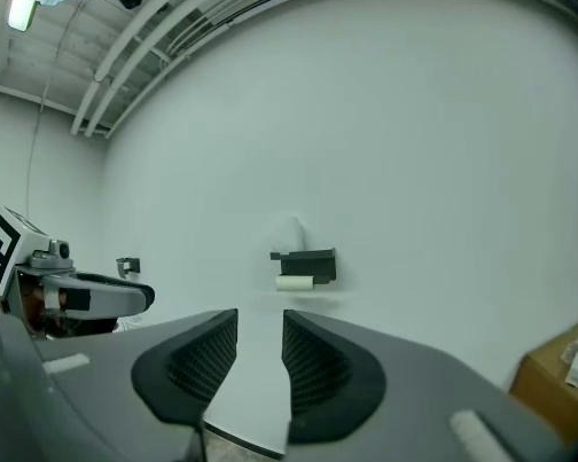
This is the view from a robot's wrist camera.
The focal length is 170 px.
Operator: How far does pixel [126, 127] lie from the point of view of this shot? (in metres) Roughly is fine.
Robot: 1.12
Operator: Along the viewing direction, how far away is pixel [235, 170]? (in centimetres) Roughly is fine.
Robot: 62
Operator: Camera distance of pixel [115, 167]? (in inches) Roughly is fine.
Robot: 44
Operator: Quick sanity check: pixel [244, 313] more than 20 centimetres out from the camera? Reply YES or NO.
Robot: YES
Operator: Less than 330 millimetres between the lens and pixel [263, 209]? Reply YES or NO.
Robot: NO
